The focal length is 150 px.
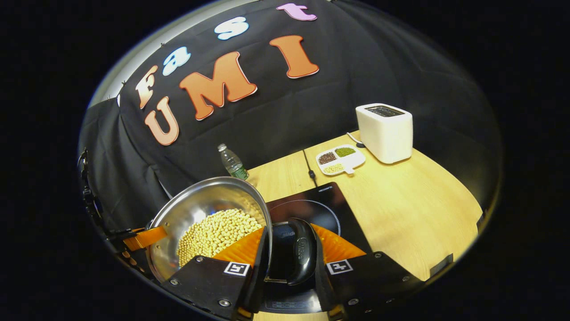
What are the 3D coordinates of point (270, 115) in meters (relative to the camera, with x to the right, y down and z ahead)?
(-0.075, -0.252, 0.618)

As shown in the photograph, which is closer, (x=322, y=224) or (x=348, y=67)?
(x=322, y=224)

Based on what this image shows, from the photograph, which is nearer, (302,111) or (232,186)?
(232,186)

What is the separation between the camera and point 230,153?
46.7cm

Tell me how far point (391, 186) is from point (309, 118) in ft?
1.62

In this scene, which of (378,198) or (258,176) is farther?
(258,176)

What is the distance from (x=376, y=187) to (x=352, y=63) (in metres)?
0.66

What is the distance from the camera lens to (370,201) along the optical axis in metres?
0.28

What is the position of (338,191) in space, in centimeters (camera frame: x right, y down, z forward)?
(12.0, 7.3, 30.9)

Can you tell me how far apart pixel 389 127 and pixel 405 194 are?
0.19 m

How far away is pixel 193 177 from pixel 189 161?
0.402ft

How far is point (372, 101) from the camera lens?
584mm

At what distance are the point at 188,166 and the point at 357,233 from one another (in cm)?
87.9

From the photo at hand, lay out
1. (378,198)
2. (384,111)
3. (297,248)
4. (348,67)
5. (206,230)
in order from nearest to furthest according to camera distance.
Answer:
(297,248)
(206,230)
(378,198)
(384,111)
(348,67)

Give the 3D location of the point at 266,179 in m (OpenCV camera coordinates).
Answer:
(-0.078, 0.073, 0.554)

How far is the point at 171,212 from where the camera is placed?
20.8cm

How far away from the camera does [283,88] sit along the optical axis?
0.55m

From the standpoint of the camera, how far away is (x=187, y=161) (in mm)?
689

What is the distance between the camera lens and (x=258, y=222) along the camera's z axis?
7.60 inches

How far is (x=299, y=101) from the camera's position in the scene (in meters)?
0.59

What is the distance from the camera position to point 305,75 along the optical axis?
0.52 meters

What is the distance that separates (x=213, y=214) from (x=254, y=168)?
46.2 cm

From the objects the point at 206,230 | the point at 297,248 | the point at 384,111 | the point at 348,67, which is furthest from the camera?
the point at 348,67
